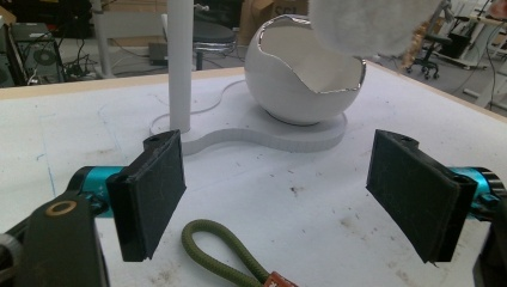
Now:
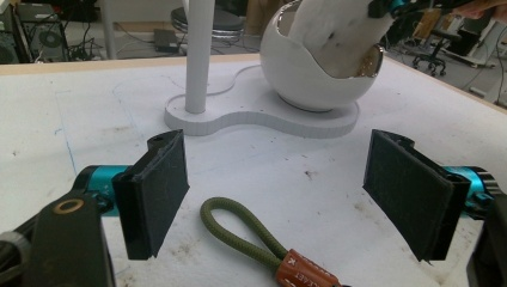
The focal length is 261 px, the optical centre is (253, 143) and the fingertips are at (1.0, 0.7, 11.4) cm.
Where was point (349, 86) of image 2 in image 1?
[334, 98]
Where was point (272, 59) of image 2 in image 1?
[255, 74]
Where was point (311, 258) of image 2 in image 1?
[294, 281]
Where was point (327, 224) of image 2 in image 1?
[312, 242]
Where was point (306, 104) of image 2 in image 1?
[293, 118]
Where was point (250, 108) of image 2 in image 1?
[236, 124]
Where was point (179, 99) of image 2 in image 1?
[164, 119]
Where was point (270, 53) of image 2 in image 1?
[254, 68]
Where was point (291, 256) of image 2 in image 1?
[272, 280]
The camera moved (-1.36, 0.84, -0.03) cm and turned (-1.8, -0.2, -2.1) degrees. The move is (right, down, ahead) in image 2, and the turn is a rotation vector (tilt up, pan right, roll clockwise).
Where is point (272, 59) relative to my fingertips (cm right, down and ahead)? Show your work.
In image 1: (255, 74)
Lens distortion: small
Without the rotation = (255, 74) rotated by (1.8, 0.2, 2.1) degrees = (259, 65)
Disparity in x = 259 − 272 = -13 px
Pixels from centre = 259 − 253 = 6 px
Depth = (focal length × move right − pixels from centre × move ahead) ÷ disparity = (261 × (-1.36) − 6 × (-0.03)) ÷ (-13) = (-354.96 − (-0.18)) ÷ (-13) = -354.78 ÷ (-13) = 27.3 cm
Right of the camera = (x − centre x) × depth ÷ focal length = (272 − 253) × 27.3 ÷ 261 = 2.0 cm
Down from the camera = (y − centre y) × depth ÷ focal length = (59 − 143) × 27.3 ÷ 261 = -8.8 cm
From the fingertips = (right, down, depth) − fingertips = (2.0, -8.8, 27.3) − (1.0, 0.7, 11.4) = (1.0, -9.5, 15.9) cm
Between the fingers? no
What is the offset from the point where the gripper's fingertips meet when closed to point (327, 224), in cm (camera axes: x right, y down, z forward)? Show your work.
In image 1: (312, 242)
Lens distortion: small
Without the rotation = (312, 242) rotated by (1.8, 0.2, 2.1) degrees = (309, 235)
Disparity in x = 309 − 327 = -18 px
Pixels from centre = 309 − 253 = 56 px
Depth = (focal length × move right − pixels from centre × move ahead) ÷ disparity = (261 × (-1.36) − 56 × (-0.03)) ÷ (-18) = (-354.96 − (-1.68)) ÷ (-18) = -353.28 ÷ (-18) = 19.6 cm
Right of the camera = (x − centre x) × depth ÷ focal length = (327 − 253) × 19.6 ÷ 261 = 5.6 cm
Down from the camera = (y − centre y) × depth ÷ focal length = (224 − 143) × 19.6 ÷ 261 = 6.1 cm
From the fingertips = (right, down, depth) − fingertips = (5.6, 6.1, 19.6) − (1.0, 0.7, 11.4) = (4.6, 5.4, 8.2) cm
Between the fingers? no
